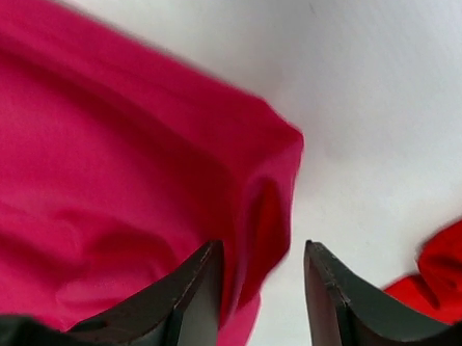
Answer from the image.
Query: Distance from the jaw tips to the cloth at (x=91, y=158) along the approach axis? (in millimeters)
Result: 23 mm
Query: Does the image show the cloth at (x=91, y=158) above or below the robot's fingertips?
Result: Above
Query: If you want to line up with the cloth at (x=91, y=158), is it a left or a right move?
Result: Left
